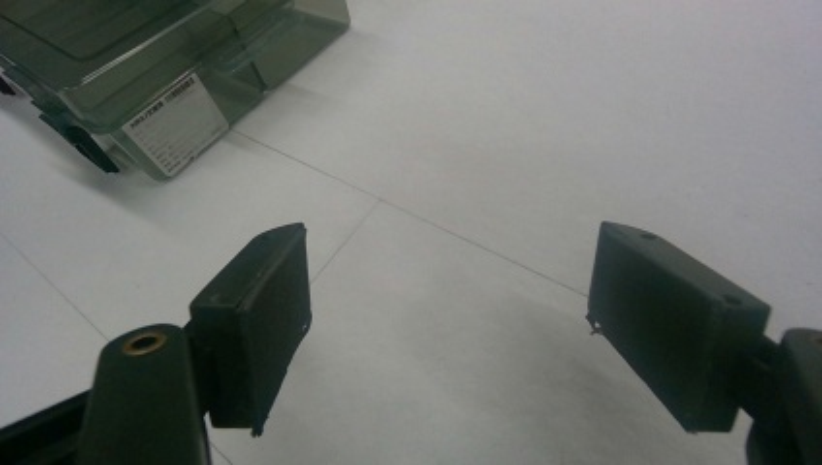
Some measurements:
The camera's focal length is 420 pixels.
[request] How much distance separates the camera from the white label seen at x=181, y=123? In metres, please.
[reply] Around 0.169 m.
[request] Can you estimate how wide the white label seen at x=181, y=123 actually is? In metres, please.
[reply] Around 0.033 m.
